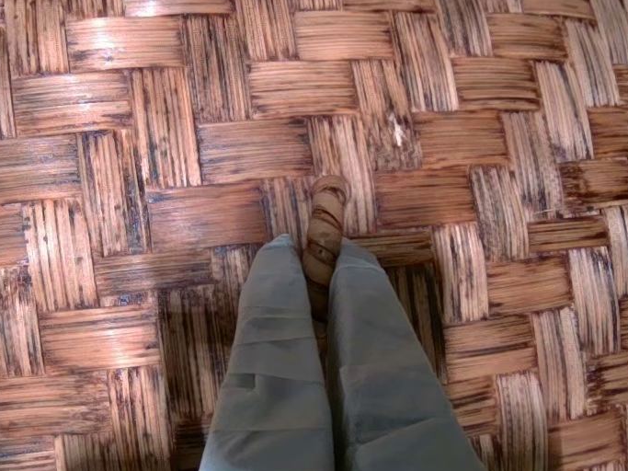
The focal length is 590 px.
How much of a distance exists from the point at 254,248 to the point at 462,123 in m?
0.070

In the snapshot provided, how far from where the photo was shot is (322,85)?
167 millimetres

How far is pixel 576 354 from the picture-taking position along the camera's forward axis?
0.174 metres

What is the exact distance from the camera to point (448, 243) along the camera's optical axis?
0.172 m

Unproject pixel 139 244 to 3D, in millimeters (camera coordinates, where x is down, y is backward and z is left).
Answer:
(2, -153, 46)

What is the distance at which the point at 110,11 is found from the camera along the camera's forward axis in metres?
0.154

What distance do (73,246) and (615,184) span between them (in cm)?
15.4

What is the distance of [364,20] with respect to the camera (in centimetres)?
17.1

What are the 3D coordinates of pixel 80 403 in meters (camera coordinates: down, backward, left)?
(0.044, -0.148, 0.061)

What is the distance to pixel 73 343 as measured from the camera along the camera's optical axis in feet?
0.486

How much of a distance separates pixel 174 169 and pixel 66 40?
0.044 metres

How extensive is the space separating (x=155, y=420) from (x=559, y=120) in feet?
0.467

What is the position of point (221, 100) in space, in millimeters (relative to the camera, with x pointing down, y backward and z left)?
(-36, -161, 26)

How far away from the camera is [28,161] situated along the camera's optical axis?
14.9cm

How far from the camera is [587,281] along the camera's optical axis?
0.585ft

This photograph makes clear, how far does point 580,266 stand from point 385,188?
62 mm

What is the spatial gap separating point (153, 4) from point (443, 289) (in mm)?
111

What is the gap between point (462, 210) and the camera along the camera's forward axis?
0.570ft
